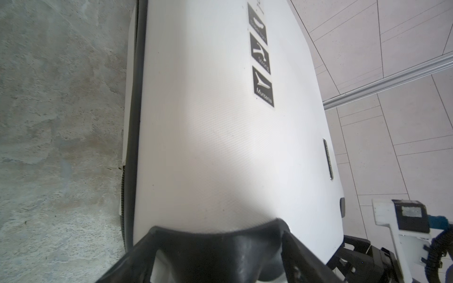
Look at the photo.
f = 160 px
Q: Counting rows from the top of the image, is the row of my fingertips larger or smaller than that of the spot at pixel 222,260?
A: Smaller.
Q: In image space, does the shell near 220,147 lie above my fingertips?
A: Yep.
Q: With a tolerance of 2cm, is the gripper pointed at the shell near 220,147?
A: Nope.
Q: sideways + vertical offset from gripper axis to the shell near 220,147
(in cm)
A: Right: 0.2cm, then up: 4.9cm.
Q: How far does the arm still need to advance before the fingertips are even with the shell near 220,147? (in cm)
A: 1.9cm.
